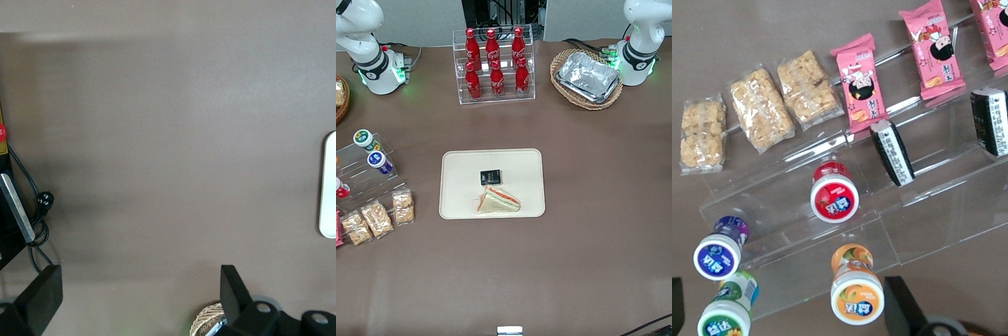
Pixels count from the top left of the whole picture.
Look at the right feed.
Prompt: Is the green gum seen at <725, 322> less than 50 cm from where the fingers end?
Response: yes

